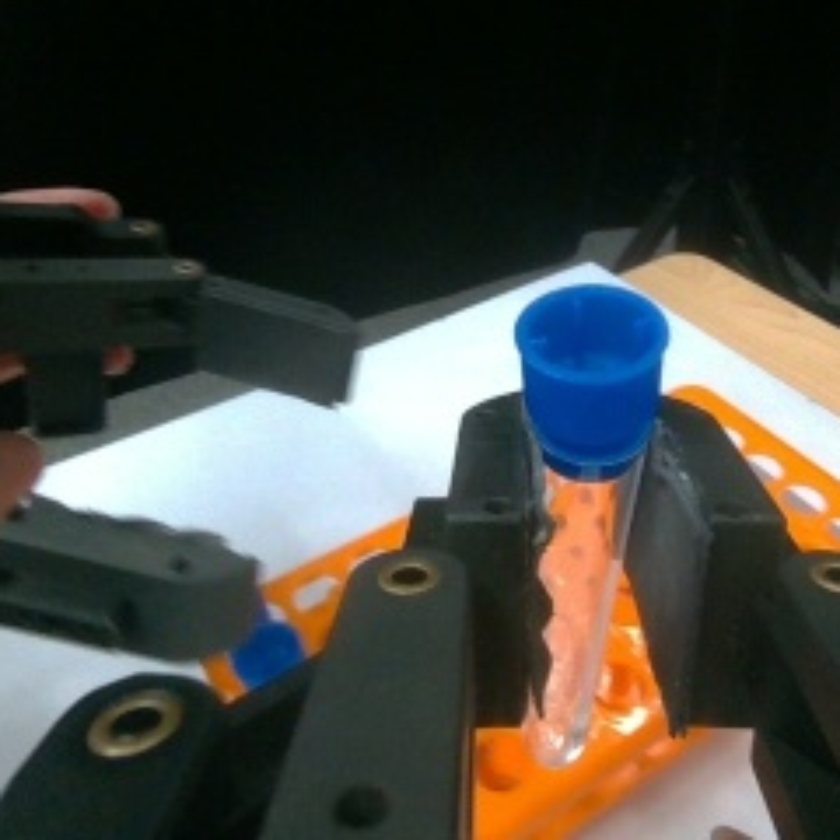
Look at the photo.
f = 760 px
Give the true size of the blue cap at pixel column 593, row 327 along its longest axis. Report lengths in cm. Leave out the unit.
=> 1.9
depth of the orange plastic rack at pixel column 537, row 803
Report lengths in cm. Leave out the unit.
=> 21.8
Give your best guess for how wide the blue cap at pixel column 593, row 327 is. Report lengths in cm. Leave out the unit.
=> 1.3
